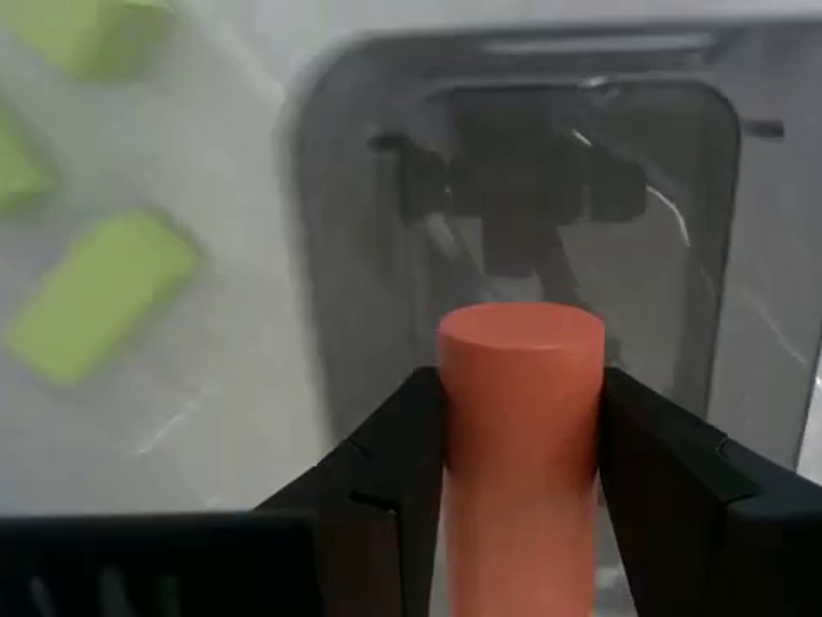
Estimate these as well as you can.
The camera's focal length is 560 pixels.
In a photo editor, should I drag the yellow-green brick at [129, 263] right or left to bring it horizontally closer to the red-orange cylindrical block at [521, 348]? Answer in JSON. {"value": "right"}
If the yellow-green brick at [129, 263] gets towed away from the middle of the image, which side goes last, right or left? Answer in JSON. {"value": "right"}
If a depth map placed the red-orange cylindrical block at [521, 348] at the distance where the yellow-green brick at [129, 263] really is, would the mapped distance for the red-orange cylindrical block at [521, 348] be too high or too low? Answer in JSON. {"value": "too high"}
